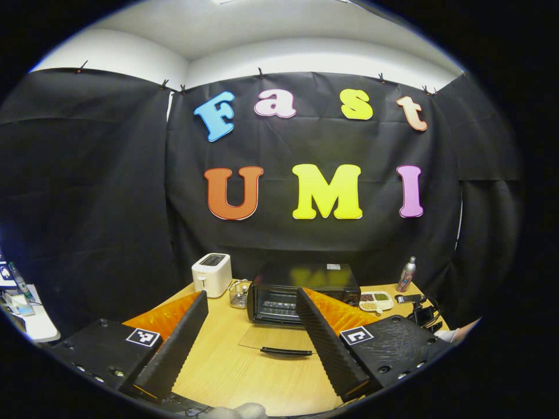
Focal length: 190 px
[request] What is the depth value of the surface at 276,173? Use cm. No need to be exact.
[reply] 85 cm
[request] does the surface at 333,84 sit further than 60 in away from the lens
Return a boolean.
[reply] false
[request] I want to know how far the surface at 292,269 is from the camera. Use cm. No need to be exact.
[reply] 57 cm
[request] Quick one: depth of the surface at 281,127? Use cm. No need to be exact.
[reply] 84 cm
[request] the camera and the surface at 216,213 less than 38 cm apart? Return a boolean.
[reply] false
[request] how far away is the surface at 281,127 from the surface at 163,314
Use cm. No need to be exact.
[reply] 93 cm
